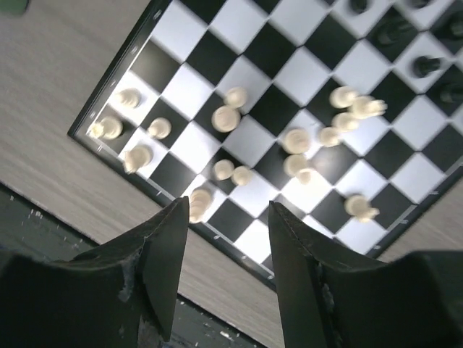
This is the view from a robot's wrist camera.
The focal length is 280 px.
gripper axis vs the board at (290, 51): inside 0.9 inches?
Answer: no
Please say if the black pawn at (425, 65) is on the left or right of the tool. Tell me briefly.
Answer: Right, I think.
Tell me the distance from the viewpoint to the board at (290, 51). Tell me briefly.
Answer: Approximately 8.3 inches.
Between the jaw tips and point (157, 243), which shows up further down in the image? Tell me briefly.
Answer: In the image, point (157, 243) appears further down.
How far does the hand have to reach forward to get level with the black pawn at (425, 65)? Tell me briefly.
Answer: Roughly 4.1 inches.
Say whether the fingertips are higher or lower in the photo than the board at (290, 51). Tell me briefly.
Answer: In the photo, the fingertips appear lower than the board at (290, 51).
